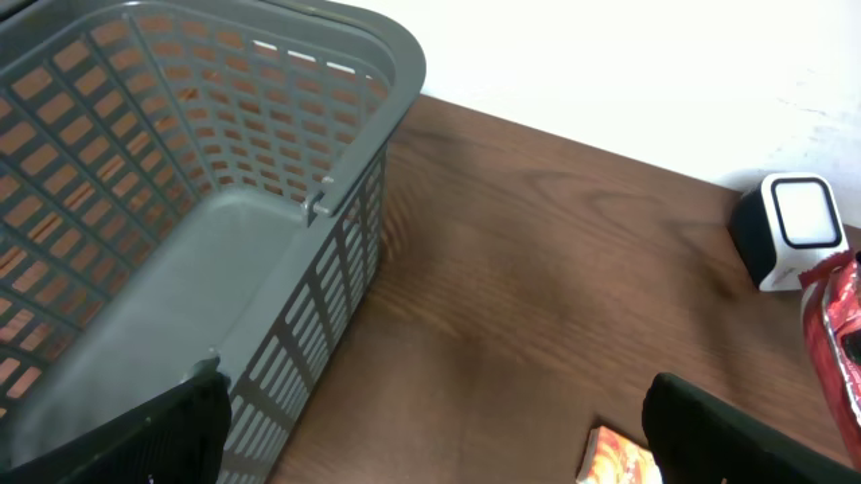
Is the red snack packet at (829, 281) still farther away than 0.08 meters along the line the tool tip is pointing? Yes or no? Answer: yes
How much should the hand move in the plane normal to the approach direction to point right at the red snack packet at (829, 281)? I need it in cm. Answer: right: 25.2 centimeters, down: 7.1 centimeters
